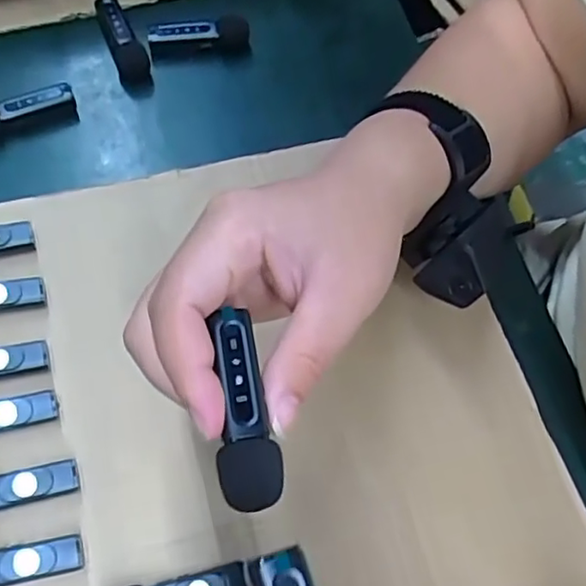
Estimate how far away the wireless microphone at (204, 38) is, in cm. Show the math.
Edges: (146, 39), (250, 35)
Actual span across the view ≈ 6.7 cm
Span in the image = √((250 - 146)² + (39 - 35)²) = 104 px
Focal length ≈ 610 px
Distance from the camera = focal length × actual span / span in the image = 610 × 6.7 / 104 = 39.3 cm
